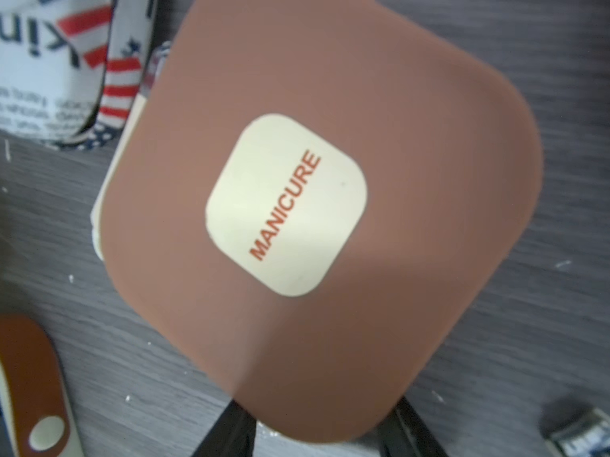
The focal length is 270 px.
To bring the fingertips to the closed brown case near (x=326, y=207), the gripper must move 0.1 centimetres left, 6.5 centimetres up and 0.1 centimetres forward.
